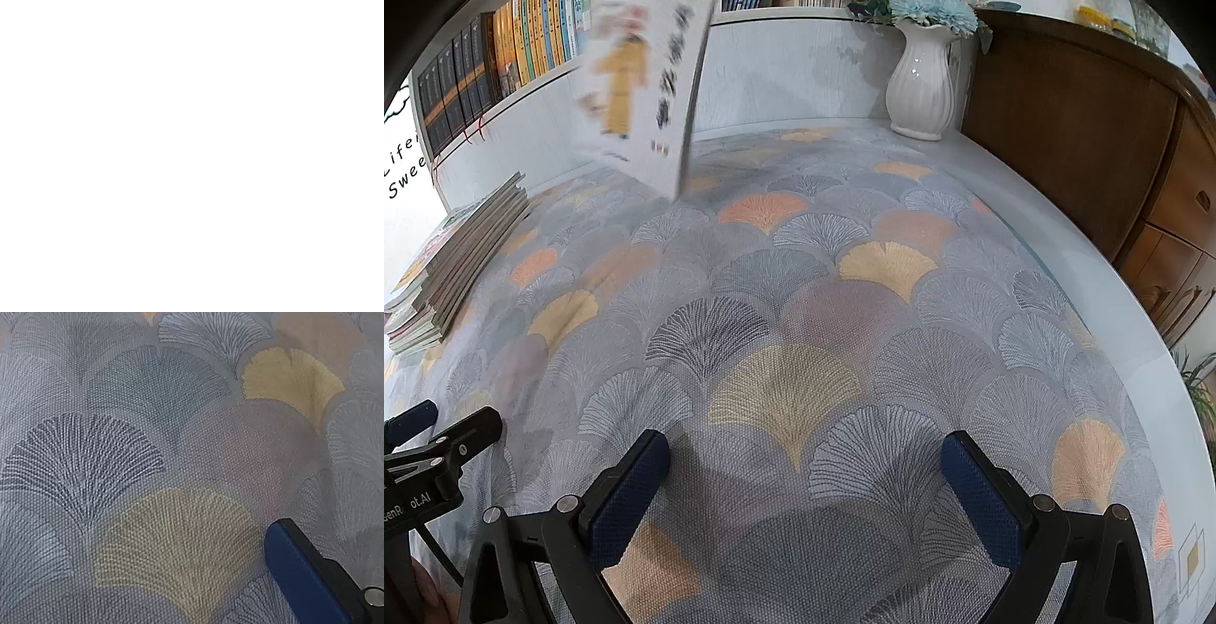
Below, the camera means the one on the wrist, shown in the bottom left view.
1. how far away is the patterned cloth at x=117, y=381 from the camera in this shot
About 0.137 metres
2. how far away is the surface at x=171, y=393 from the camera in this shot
About 0.140 metres
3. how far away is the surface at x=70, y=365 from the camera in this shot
About 0.136 metres
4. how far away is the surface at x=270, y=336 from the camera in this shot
About 0.167 metres
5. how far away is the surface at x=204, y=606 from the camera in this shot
About 0.108 metres
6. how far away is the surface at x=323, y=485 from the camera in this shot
About 0.136 metres
